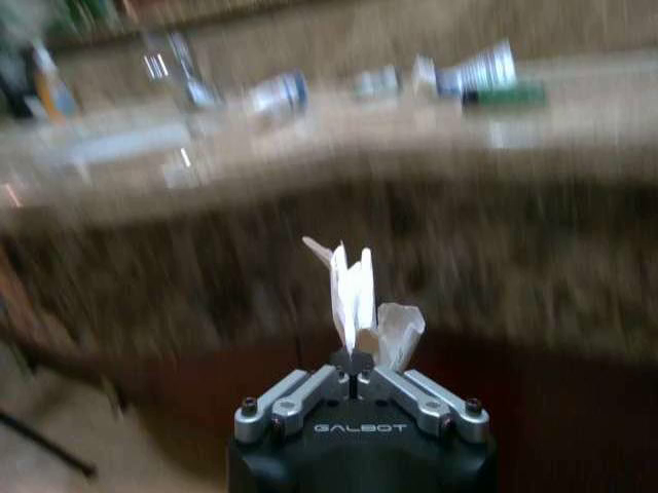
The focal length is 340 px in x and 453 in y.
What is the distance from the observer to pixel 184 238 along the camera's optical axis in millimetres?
432

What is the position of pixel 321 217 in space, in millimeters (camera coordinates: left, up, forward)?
(14, 36, 442)

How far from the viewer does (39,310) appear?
1.513ft

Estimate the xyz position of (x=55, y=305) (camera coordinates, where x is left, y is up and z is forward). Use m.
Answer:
(0.381, -0.053, 0.458)

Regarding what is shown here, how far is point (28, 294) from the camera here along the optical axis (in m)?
0.449

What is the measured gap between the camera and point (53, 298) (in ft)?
1.489

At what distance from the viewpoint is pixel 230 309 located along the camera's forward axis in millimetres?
470

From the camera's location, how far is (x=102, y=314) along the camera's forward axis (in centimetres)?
46.8

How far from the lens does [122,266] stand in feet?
1.441

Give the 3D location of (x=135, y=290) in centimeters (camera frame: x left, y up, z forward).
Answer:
(26.8, -3.7, 45.5)

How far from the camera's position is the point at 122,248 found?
430 millimetres

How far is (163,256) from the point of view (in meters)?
0.434
